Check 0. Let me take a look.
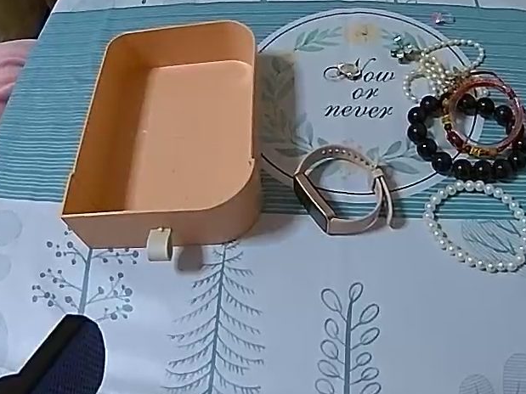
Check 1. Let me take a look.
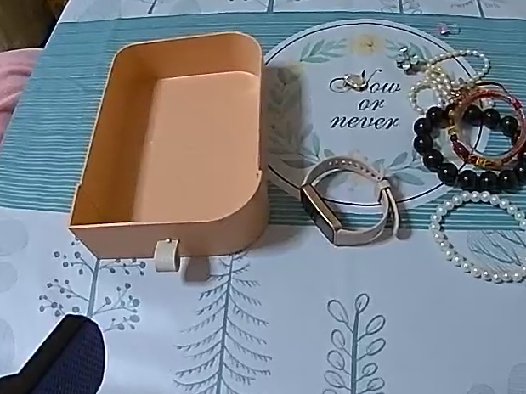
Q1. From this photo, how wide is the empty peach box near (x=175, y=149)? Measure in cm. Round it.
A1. 13 cm.

